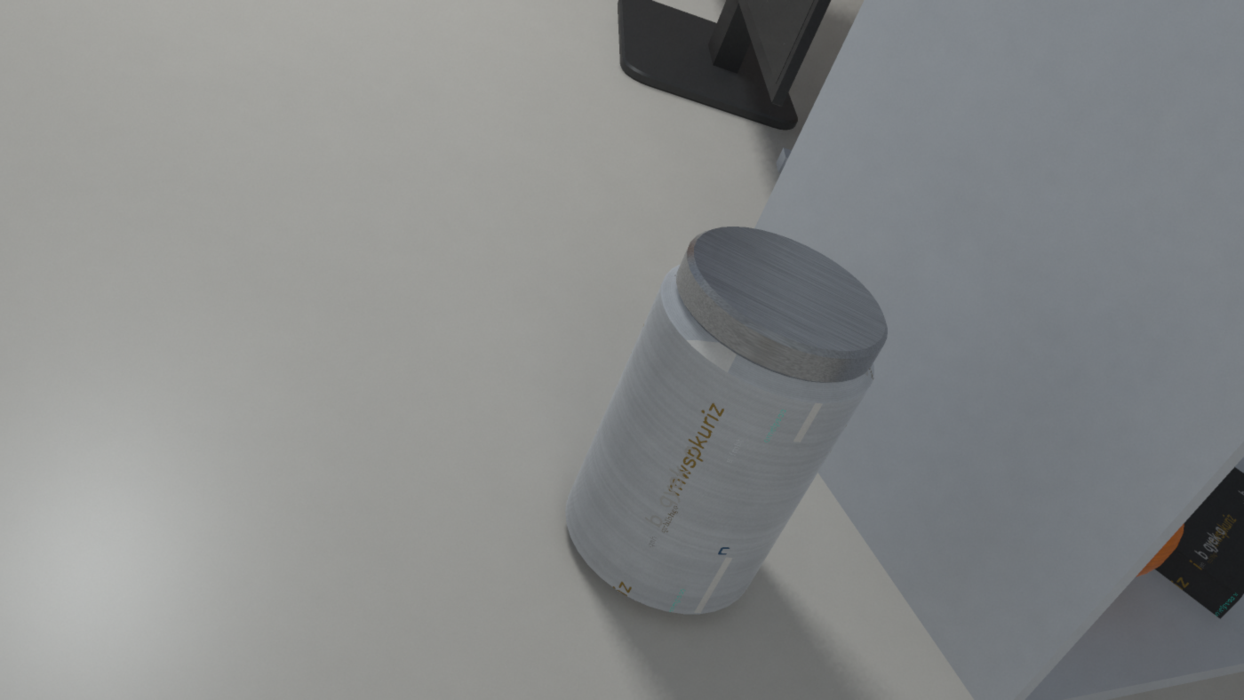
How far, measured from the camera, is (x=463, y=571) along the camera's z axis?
0.435 m

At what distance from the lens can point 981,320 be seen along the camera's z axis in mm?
479

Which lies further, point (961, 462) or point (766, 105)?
point (766, 105)

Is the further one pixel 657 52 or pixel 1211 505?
pixel 657 52

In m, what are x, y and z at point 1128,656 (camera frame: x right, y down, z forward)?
(0.246, 0.149, 0.525)

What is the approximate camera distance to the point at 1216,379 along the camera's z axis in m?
0.386

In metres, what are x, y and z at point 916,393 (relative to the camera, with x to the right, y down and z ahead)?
(0.140, 0.021, 0.512)

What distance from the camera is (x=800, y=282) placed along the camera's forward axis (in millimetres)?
413

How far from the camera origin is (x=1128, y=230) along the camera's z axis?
418 millimetres

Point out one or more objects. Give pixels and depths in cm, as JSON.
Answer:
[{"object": "jar", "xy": [722, 417], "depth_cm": 39.2}]

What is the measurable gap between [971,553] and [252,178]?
1.407 feet

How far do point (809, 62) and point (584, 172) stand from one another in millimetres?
500

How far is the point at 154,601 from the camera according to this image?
376 millimetres

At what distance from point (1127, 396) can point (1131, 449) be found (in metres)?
0.020

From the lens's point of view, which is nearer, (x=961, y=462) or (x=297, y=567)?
(x=297, y=567)

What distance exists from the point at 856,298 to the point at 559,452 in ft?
0.551

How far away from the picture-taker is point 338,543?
1.393ft

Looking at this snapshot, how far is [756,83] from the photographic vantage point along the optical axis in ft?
3.339
